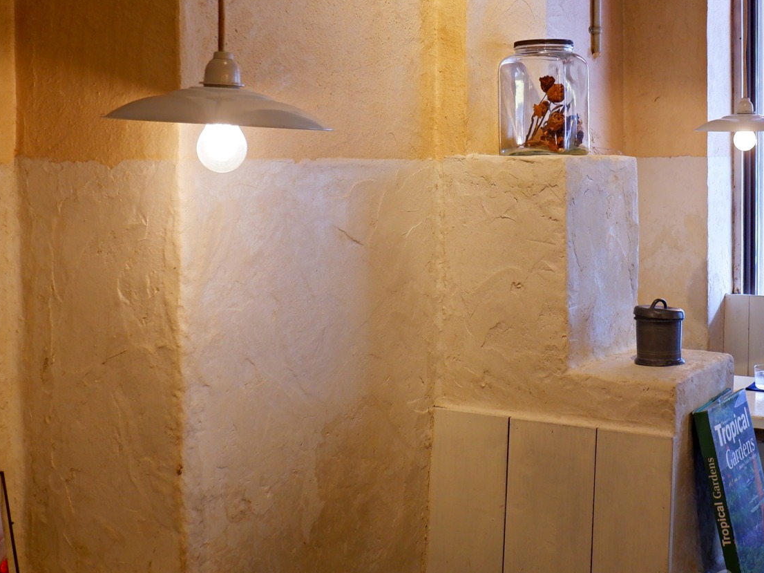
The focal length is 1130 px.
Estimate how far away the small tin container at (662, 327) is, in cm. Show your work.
Opposite edges: (658, 297), (658, 366)
Real size ≈ 12.0 cm
Size in the image = 366 − 297 = 69 px
Depth = focal length × real size / size in the image = 1130 × 12.0 / 69 = 196.5 cm
